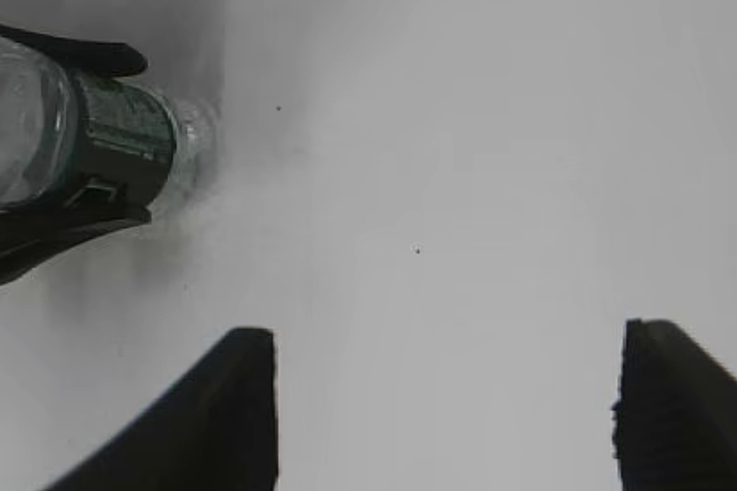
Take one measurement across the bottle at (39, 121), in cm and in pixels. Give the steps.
Real size ≈ 4.7 cm
Edges: (26, 204), (49, 60)
Apparent size = √((49 - 26)² + (204 - 60)²) = 146 px
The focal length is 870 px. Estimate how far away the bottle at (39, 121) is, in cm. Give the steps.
Distance = focal length × real size / apparent size = 870 × 4.7 / 146 = 28.0 cm
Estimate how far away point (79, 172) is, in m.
0.293
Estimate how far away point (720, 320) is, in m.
0.319
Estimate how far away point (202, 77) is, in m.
0.376
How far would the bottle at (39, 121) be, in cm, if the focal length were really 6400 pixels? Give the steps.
Distance = focal length × real size / apparent size = 6400 × 4.7 / 146 = 206.0 cm
